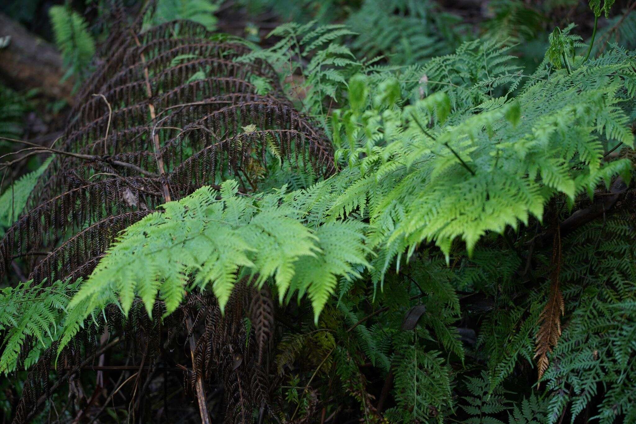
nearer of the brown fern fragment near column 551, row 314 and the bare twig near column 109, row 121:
brown fern fragment
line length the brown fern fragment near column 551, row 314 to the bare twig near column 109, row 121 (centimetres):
94.6
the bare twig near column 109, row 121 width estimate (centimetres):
0.4
